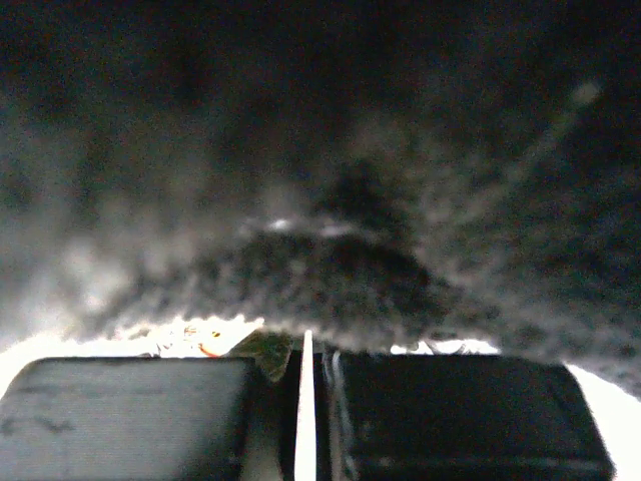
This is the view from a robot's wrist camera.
the spot at (x=57, y=426) depth = 3.1 cm
estimated depth of the spot at (x=467, y=360) = 3.5 cm
direct distance the spot at (x=361, y=360)–the spot at (x=93, y=450) = 2.3 cm
